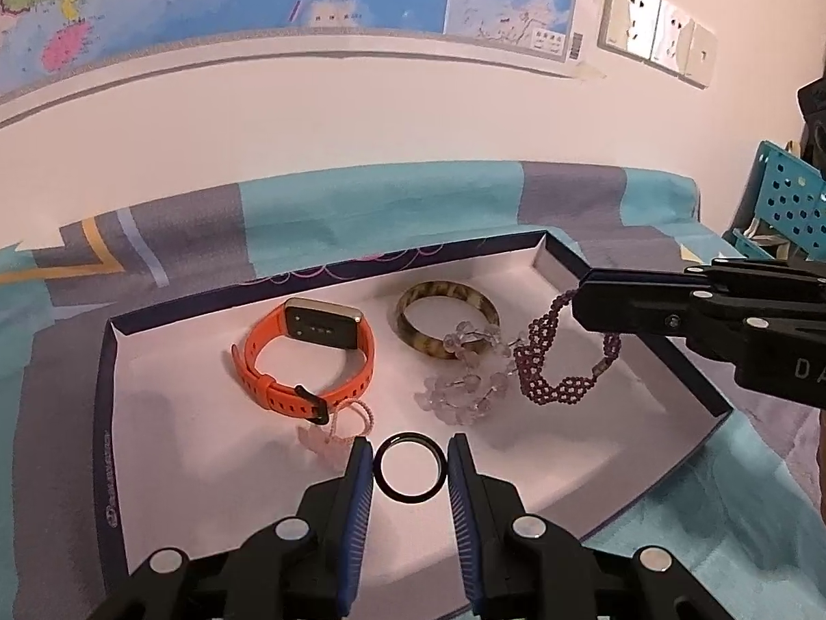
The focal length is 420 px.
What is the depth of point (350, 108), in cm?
27.9
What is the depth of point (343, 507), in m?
0.09
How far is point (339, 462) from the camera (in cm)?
17.7
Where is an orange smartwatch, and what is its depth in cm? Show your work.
Pixel: (326, 324)
Opposite edges: (256, 402), (362, 314)
Span in the image = √((362 − 256)² + (402 − 314)²) = 138 px
Real span ≈ 6.8 cm
Depth = focal length × real span ÷ span in the image = 420 × 6.8 ÷ 138 = 20.7 cm
